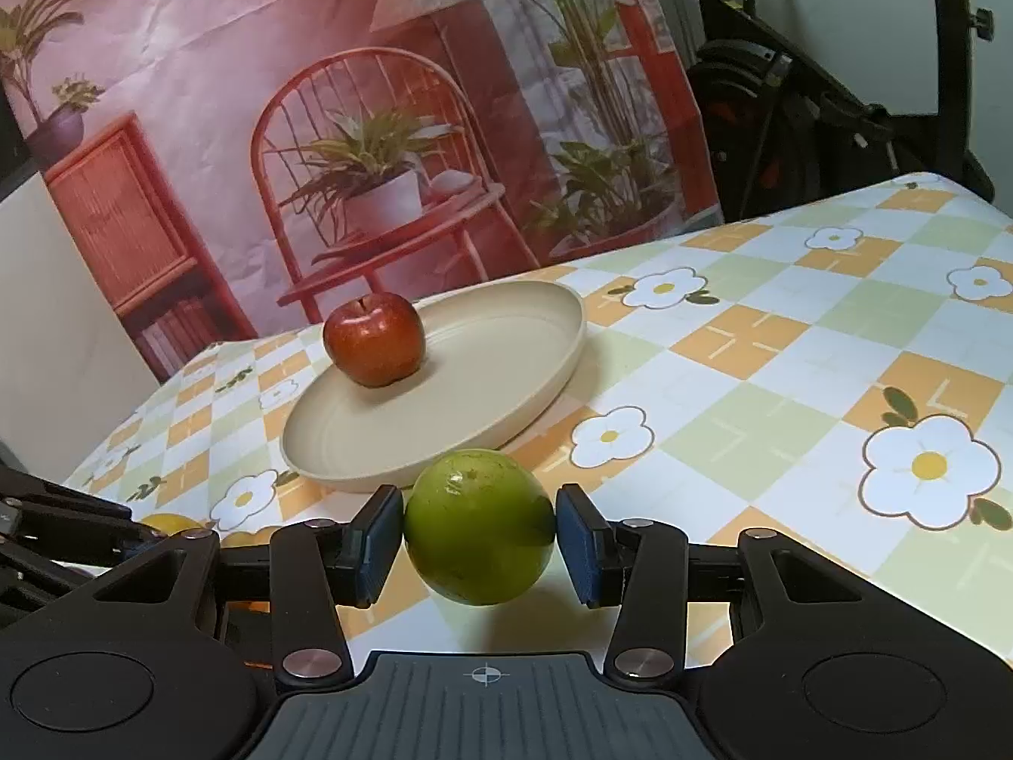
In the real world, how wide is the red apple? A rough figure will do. 0.06m
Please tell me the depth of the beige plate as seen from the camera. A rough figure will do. 0.35m
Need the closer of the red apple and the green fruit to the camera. the green fruit
